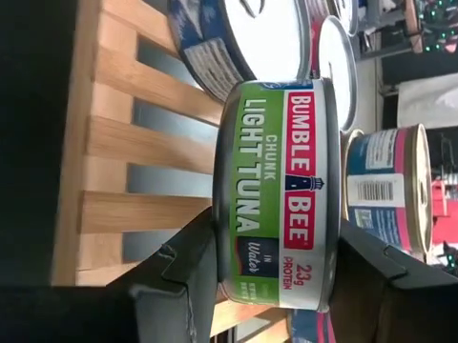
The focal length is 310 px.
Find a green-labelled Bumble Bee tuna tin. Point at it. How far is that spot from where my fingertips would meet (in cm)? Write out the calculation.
Where the fingertips would meet: pixel (271, 222), depth ≈ 10.9 cm
Green-labelled Bumble Bee tuna tin: pixel (278, 191), depth ≈ 8.2 cm
Forward = object depth − fingertip depth = 8.2 − 10.9 = -2.7 cm
Right of the fingertips ≈ -0.1 cm
Down from the fingertips ≈ -1.3 cm
Distance = √(forward² + right² + down²) = √((-2.7)² + (-0.1)² + (-1.3)²) = 3.0 cm
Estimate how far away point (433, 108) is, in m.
4.175
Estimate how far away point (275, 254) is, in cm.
8.5
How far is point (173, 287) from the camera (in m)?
0.058
